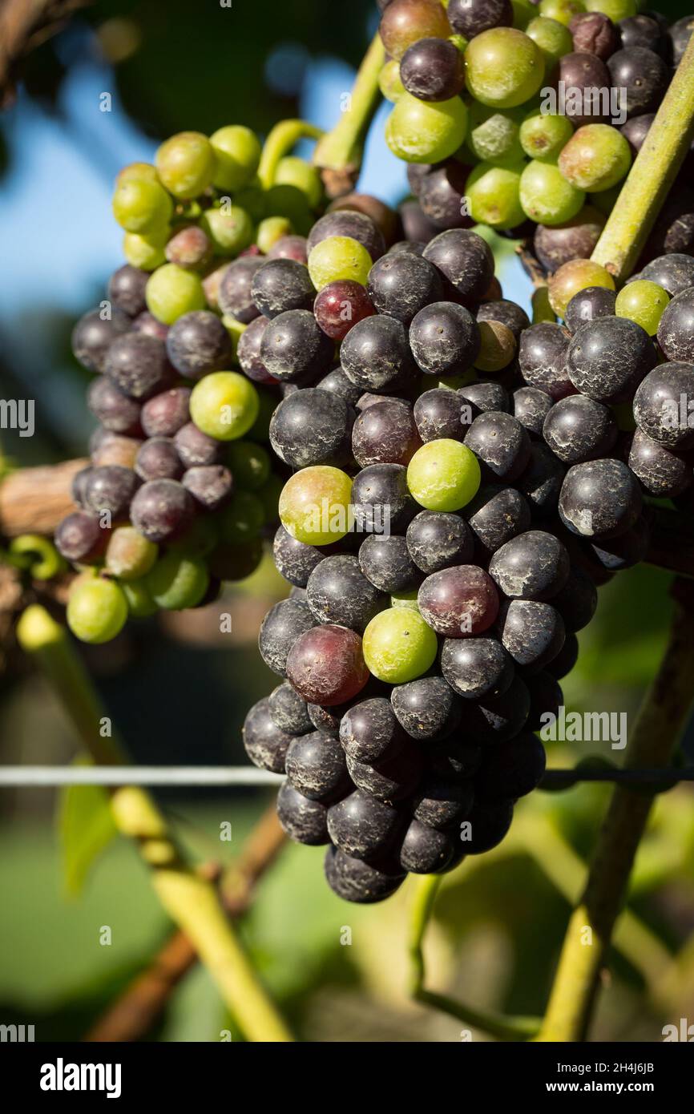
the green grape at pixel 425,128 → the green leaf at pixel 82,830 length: 0.210 m.
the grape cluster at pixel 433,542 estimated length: 0.107 m.
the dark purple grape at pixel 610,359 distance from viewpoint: 0.236 m.
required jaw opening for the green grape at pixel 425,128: 0.014 m.
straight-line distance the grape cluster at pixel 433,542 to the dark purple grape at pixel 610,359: 0.040 m.
